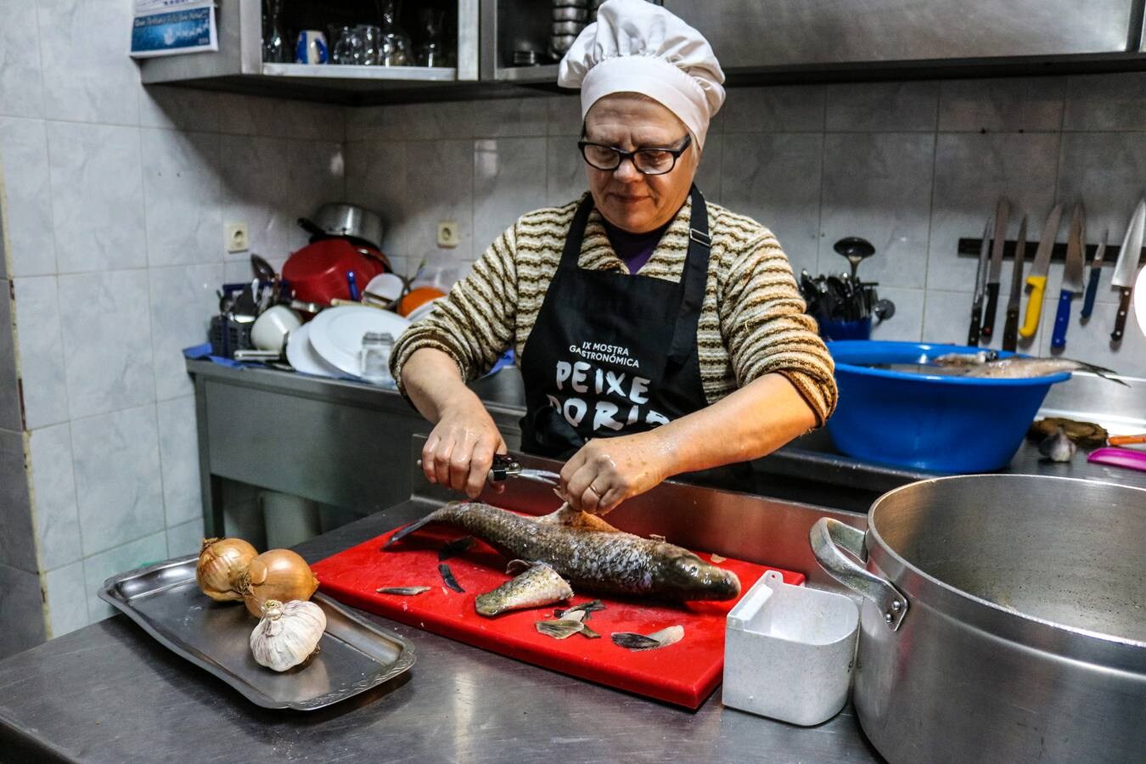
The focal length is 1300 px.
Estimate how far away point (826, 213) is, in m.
3.026
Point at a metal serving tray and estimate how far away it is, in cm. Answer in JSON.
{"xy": [231, 640], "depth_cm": 164.9}
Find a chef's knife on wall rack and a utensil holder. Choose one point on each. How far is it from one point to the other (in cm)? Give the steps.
Chef's knife on wall rack: at (1070, 278), depth ≈ 273.8 cm
Utensil holder: at (789, 652), depth ≈ 147.9 cm
Gap in the image plane ≈ 95.4 cm
Depth gap = 273.8 − 147.9 = 125.9 cm
Total distance = √(gap in the image plane² + depth gap²) = √(95.4² + 125.9²) = 158.0 cm
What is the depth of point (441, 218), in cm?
371.4
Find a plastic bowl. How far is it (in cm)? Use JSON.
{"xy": [929, 409], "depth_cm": 225.9}
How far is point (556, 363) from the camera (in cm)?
221.3
